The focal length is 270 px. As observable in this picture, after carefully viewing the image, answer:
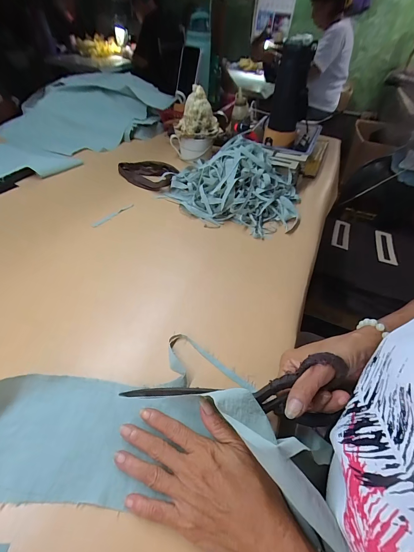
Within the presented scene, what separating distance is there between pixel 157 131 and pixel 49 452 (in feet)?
2.626

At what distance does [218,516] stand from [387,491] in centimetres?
12.4

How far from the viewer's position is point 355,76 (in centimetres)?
213.3

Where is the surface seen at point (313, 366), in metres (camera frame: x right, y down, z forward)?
(0.100, 0.086, 0.251)

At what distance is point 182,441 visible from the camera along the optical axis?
245 mm

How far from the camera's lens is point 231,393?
0.238 meters

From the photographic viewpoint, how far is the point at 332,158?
2.513 feet

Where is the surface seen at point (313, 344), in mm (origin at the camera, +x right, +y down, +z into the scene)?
(114, 74, 286)

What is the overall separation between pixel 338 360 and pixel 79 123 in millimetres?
906

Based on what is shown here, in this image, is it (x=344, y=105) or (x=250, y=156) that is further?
(x=344, y=105)

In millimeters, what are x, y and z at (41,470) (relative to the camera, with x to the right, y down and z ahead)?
(-150, 177, 241)

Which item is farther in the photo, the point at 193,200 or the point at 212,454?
the point at 193,200

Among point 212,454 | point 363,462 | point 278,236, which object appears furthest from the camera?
point 278,236

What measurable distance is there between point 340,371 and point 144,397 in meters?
0.197

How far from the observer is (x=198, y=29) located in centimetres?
64.6

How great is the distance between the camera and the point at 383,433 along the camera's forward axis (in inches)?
7.21

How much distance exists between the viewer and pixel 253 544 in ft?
0.629

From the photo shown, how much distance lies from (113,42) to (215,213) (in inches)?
94.15

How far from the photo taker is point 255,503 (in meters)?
0.206

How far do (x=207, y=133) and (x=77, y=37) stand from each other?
211.6 cm

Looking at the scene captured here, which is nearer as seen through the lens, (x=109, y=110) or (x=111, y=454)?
(x=111, y=454)

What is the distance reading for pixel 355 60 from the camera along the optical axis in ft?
6.592

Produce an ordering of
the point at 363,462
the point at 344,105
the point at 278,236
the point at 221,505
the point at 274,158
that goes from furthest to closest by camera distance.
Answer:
the point at 344,105 → the point at 274,158 → the point at 278,236 → the point at 221,505 → the point at 363,462
